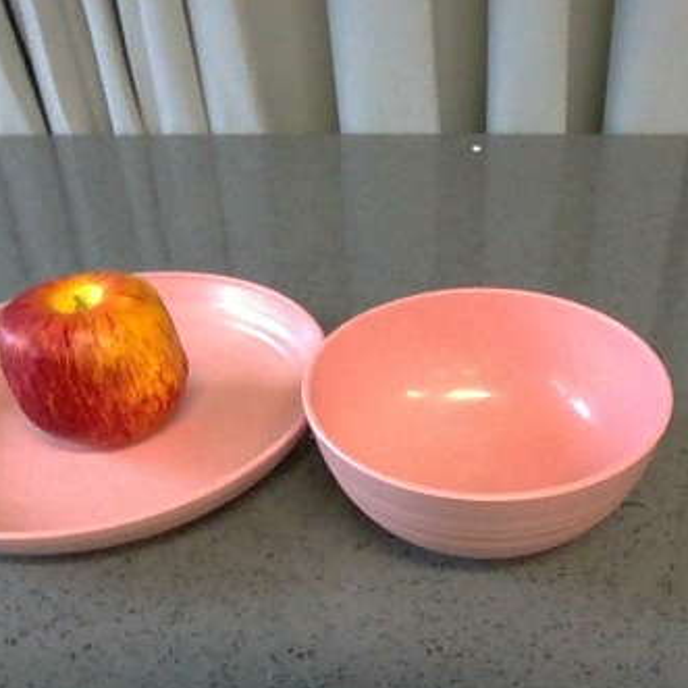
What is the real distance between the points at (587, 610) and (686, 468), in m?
0.092
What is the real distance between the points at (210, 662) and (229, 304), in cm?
18.8
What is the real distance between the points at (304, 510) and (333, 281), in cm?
19.2
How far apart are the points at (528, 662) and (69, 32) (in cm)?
63.9
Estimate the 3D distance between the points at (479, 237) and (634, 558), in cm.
28.6
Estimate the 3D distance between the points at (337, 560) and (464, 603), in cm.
5.0
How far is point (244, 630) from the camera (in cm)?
27.5
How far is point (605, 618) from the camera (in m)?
0.279
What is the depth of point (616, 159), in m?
0.669
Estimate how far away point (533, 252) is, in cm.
51.8
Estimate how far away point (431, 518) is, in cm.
25.7
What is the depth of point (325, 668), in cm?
26.3
